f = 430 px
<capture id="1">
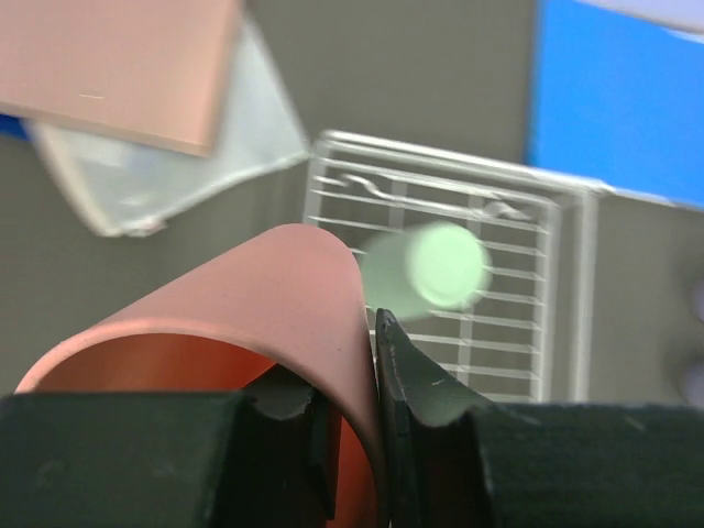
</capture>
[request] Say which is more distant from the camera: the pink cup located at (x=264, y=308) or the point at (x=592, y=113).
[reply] The point at (x=592, y=113).
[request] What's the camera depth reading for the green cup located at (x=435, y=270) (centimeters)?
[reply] 30.2 centimetres.
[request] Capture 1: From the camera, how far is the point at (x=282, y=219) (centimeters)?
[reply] 46.0 centimetres.
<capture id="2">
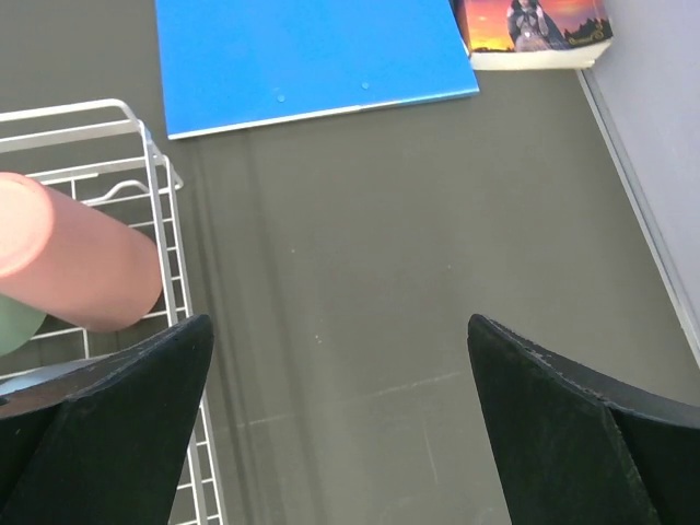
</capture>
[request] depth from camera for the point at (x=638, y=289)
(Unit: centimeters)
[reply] 41.4 centimetres.
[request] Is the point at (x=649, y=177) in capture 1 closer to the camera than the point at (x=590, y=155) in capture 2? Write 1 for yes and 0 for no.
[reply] 0
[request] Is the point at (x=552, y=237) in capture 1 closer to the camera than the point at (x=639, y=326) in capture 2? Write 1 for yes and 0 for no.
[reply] 0
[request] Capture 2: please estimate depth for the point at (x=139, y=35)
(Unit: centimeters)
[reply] 45.4 centimetres.
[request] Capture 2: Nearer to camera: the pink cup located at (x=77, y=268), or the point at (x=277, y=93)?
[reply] The pink cup located at (x=77, y=268).
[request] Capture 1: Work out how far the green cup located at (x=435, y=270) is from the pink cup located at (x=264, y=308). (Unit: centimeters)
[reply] 21.3 centimetres.
